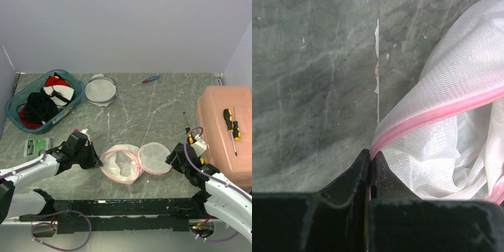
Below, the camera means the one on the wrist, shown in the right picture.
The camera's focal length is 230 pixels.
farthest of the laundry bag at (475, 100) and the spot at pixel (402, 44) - The spot at pixel (402, 44)
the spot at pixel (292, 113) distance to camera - 5.5 inches
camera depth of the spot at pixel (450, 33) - 6.5 inches
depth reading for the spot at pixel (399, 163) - 6.6 inches
